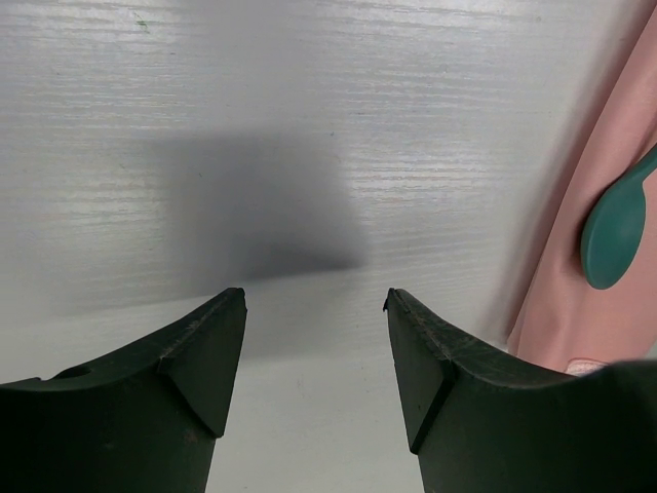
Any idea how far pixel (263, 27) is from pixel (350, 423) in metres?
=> About 0.187 metres.
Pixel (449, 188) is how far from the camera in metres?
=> About 0.155 metres.
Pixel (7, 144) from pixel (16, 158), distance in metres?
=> About 0.004 metres.
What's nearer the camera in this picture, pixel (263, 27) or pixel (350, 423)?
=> Pixel (263, 27).
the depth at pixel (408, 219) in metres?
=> About 0.159 metres.
